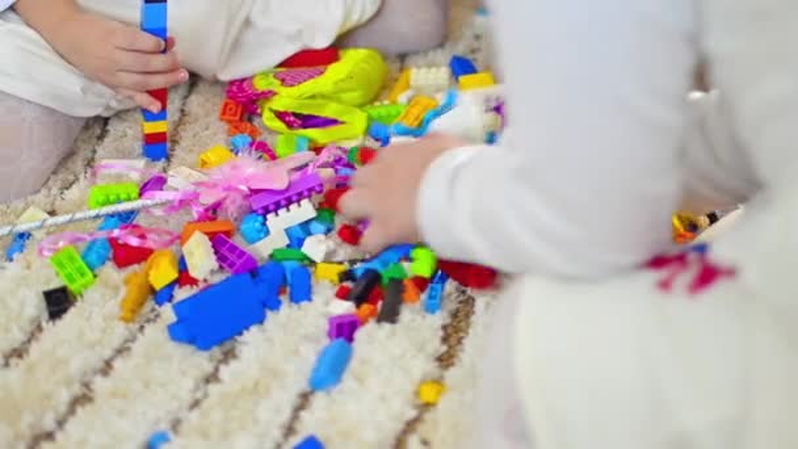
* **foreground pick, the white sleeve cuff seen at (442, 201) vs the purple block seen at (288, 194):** The white sleeve cuff.
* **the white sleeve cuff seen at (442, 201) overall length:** 5.6 cm.
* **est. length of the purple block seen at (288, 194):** 4.9 cm.
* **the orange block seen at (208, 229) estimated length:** 3.6 cm.
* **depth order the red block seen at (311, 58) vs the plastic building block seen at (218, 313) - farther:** The red block.
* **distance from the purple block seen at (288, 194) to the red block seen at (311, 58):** 19.1 cm.
